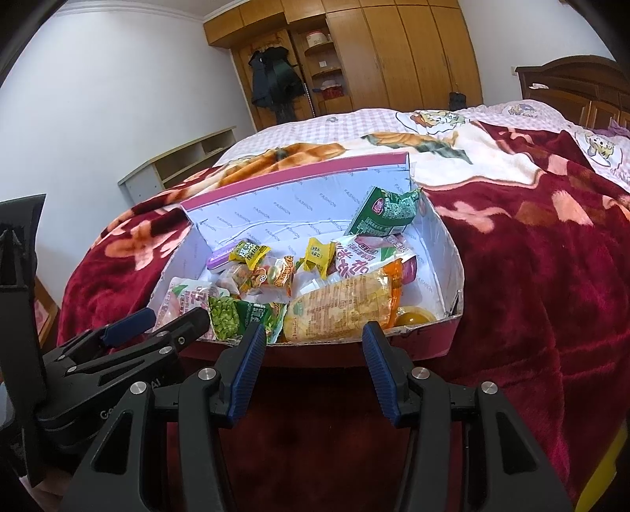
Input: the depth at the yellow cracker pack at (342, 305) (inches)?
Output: 6.2 inches
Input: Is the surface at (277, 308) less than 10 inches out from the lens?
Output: yes
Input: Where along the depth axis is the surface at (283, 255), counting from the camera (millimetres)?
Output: 278 millimetres
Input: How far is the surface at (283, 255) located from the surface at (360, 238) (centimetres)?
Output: 10.0 centimetres
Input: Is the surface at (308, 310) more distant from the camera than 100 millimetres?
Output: yes
